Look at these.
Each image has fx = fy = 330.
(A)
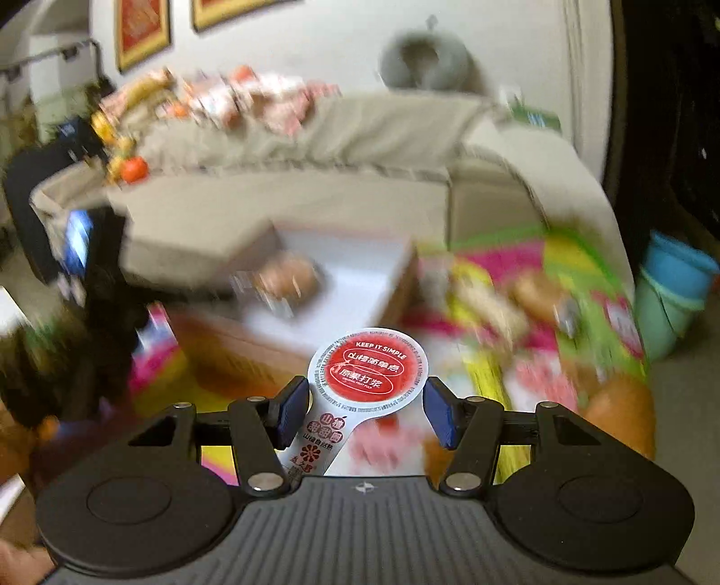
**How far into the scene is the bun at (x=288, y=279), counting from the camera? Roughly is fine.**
About 375 millimetres.

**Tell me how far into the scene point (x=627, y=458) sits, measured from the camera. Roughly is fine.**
About 51 millimetres.

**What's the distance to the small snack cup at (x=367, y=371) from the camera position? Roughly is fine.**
About 137 millimetres.

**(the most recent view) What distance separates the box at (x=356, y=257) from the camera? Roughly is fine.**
About 408 millimetres.

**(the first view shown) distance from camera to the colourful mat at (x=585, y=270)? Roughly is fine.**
About 430 millimetres.

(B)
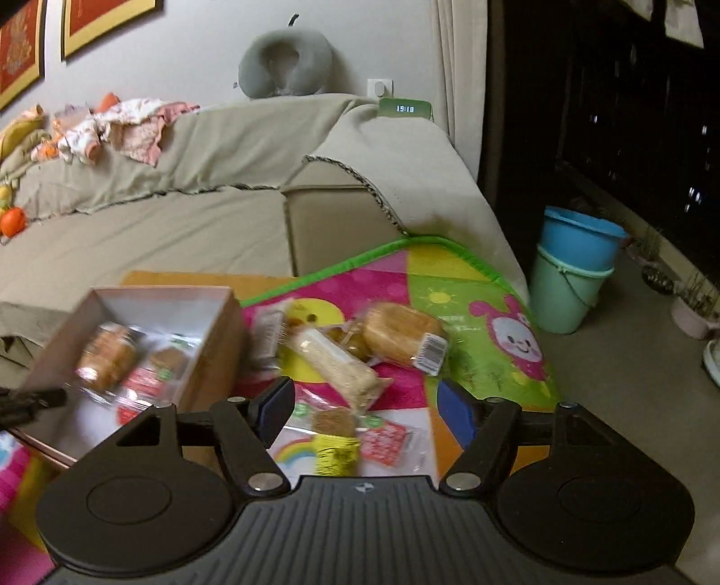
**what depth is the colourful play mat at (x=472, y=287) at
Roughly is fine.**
About 413 millimetres.

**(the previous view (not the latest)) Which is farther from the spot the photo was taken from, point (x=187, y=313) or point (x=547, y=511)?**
Point (x=187, y=313).

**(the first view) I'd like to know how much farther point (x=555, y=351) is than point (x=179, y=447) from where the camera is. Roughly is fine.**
About 246 millimetres.

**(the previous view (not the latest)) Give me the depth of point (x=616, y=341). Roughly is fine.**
About 316 millimetres.

